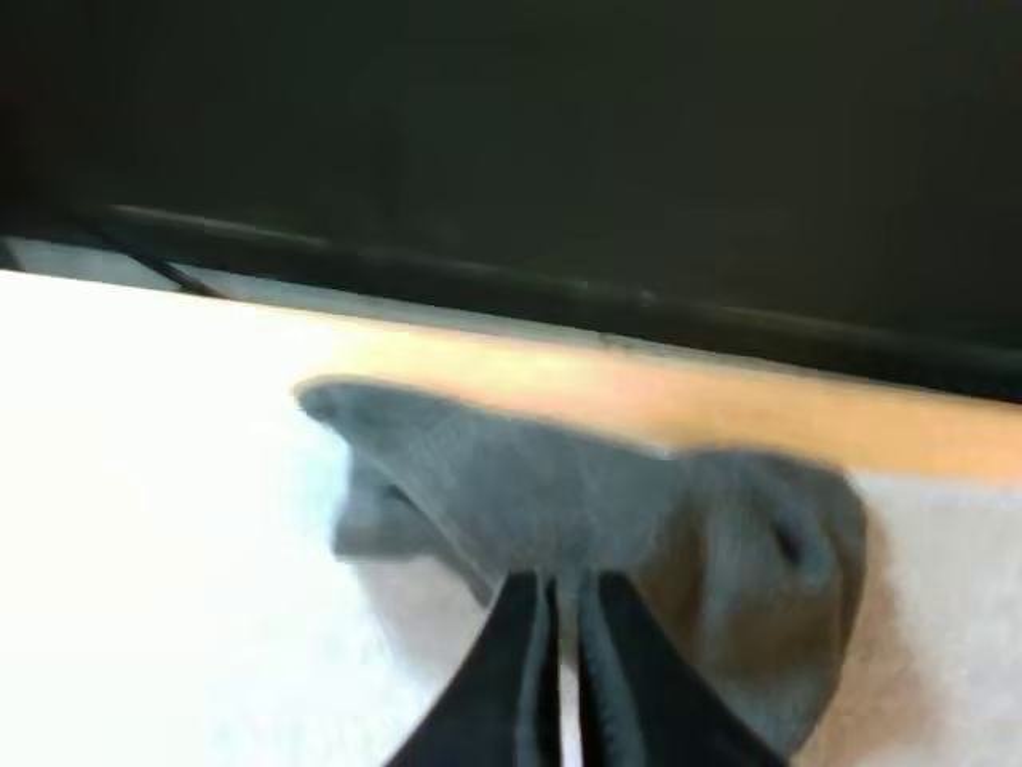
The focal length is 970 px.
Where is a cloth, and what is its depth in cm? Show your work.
Pixel: (740, 544)
Endpoints: (308, 386), (850, 630)
Span in the image = sqrt((850 - 308)^2 + (630 - 386)^2) = 594 px
True span ≈ 23.3 cm
Depth = focal length * true span / span in the image = 970 * 23.3 / 594 = 38.0 cm
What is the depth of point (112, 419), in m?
0.40
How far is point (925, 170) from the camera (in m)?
0.52
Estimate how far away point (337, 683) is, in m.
0.37
